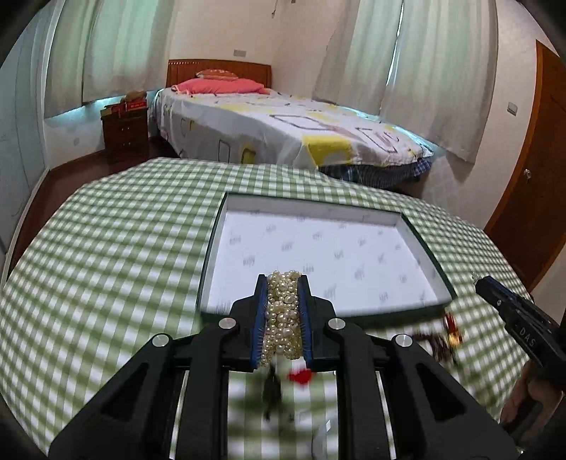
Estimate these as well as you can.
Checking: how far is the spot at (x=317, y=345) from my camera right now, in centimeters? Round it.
7cm
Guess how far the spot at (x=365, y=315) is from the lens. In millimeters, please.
196mm
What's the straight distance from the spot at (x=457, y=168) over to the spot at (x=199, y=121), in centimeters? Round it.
182cm
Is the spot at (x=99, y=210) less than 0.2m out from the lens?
no
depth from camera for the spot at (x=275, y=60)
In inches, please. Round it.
89in
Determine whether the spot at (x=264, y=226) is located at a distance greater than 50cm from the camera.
no
